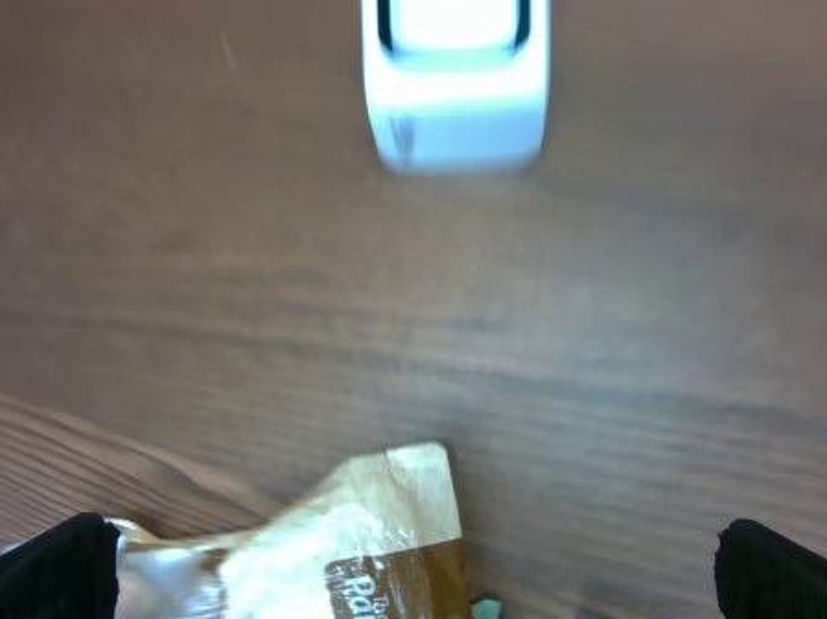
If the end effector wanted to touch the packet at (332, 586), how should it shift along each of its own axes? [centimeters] 4.4cm to the left, 14.1cm down, 11.9cm forward
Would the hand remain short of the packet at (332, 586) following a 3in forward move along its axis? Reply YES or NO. YES
